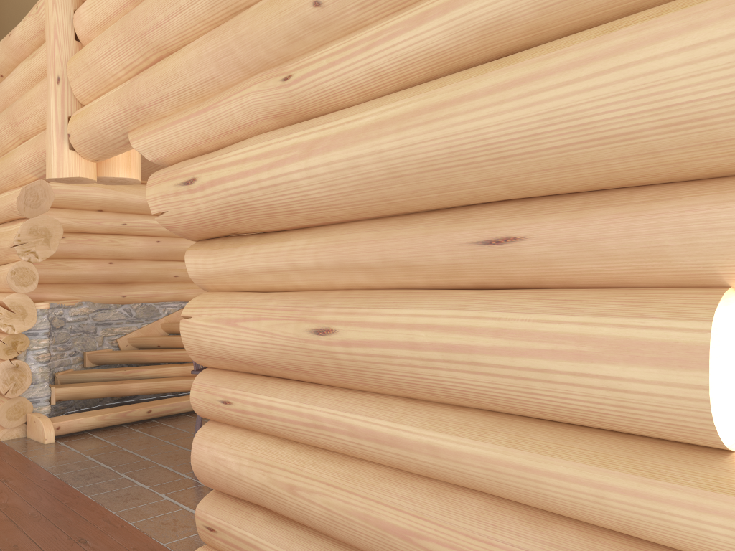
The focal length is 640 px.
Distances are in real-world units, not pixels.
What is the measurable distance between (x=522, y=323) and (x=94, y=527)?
3.71 meters

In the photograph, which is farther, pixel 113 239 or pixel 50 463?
pixel 113 239

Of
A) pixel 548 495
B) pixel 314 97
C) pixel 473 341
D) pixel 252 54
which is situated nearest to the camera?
pixel 548 495

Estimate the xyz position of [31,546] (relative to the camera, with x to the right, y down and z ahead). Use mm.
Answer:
(-2169, 1751, 4114)

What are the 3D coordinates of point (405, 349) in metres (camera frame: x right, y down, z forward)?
(0.15, 0.28, 2.42)

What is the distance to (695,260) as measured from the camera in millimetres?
1788

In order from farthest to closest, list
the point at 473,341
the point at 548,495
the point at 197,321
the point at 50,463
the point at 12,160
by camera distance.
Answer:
1. the point at 12,160
2. the point at 50,463
3. the point at 197,321
4. the point at 473,341
5. the point at 548,495

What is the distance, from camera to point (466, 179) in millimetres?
2275

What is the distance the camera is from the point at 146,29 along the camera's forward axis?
13.8 ft

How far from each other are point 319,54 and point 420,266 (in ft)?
3.78

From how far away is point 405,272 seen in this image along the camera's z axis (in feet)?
8.62

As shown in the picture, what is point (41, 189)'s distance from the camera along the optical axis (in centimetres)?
645

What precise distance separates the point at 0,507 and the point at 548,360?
4678 millimetres

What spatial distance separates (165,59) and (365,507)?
305 centimetres

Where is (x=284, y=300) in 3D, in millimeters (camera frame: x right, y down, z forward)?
(-407, 125, 3121)

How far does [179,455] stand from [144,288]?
380cm

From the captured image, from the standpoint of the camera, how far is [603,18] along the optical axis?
201cm

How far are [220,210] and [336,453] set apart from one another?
1.44m

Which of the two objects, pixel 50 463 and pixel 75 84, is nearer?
pixel 75 84

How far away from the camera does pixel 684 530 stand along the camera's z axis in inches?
67.5

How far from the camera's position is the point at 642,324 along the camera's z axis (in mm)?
1805

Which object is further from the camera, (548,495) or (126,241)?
(126,241)

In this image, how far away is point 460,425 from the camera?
2330 mm
